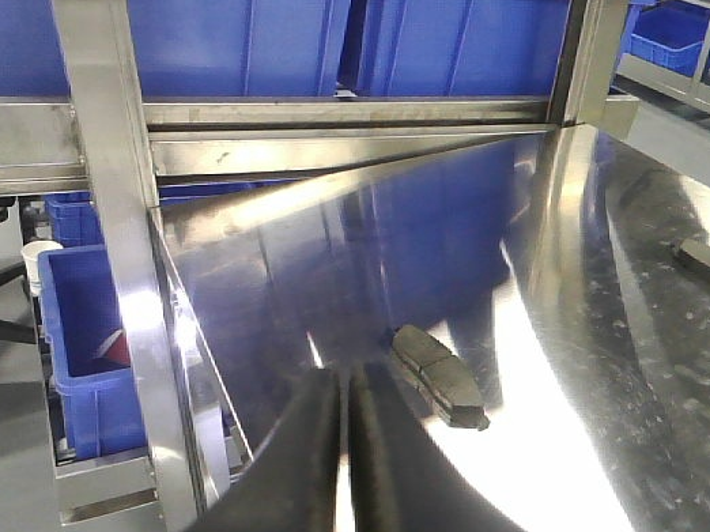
Compute the depth of point <34, 157> in camera coordinates. Report lengths in cm. Return JSON.
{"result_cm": 67.8}

What's the distance to point <476, 208> from the camera position, in cm? Return JSON.
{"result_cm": 73.7}

Does point <90, 433> fall at a range of less than 44 centimetres from the camera? Return JSON.
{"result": false}

Given point <576, 200> and point <34, 387>, return the one closer to the camera. Return JSON.
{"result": "point <576, 200>"}

What is the true 3D distance from point <298, 97> to point <34, 157>, in cm? Return JSON.
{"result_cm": 31.5}

